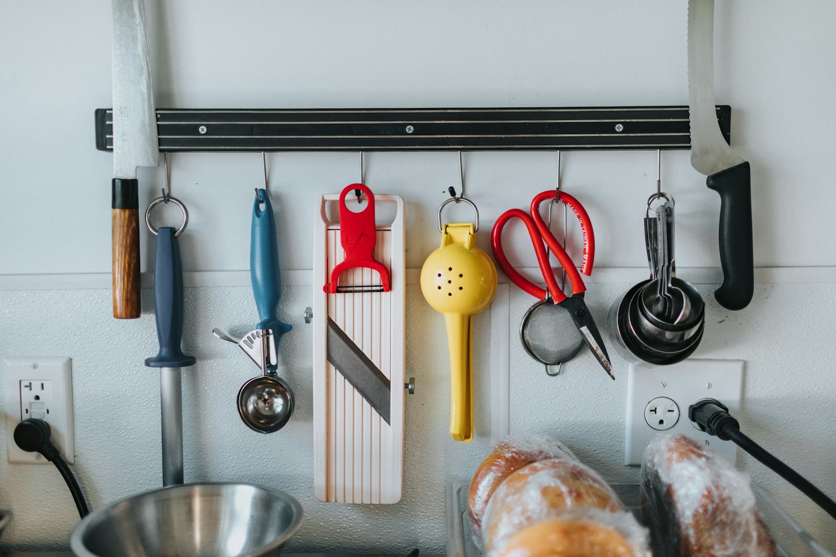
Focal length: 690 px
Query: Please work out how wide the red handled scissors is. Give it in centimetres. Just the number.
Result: 8.6
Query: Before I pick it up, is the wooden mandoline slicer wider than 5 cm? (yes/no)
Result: Yes
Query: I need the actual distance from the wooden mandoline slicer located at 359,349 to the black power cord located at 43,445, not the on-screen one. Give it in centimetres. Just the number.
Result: 34.7
